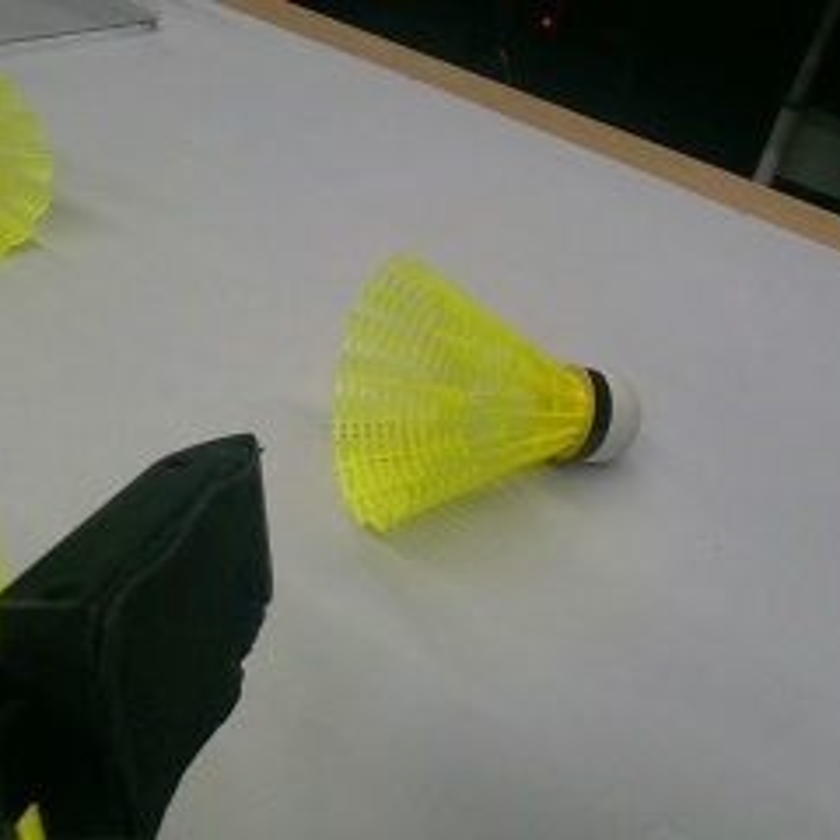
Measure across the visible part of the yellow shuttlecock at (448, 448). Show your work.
Real size ≈ 5.1 cm
Endpoints: (407, 517), (516, 334)
Apparent size = sqrt((516 - 407)^2 + (517 - 334)^2) = 213 px
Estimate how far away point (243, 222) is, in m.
0.287
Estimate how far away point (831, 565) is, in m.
0.210
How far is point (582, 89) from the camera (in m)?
1.727
